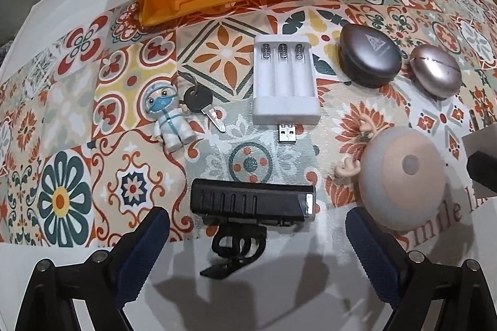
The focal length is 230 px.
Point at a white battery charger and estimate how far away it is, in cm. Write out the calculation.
Location: (283, 82)
Endpoints: (253, 80), (314, 80)
Size in the image = 314 - 253 = 61 px
Actual size: about 4.7 cm
Depth = focal length * actual size / size in the image = 230 * 4.7 / 61 = 17.7 cm
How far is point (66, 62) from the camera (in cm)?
20.5
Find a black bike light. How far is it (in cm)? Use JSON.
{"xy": [250, 204], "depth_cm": 12.2}
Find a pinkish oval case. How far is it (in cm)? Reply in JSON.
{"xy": [436, 71], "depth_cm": 15.0}
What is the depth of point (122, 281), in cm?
5.8
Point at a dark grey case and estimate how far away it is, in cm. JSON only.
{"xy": [370, 56], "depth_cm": 15.2}
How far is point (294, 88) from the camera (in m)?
0.167
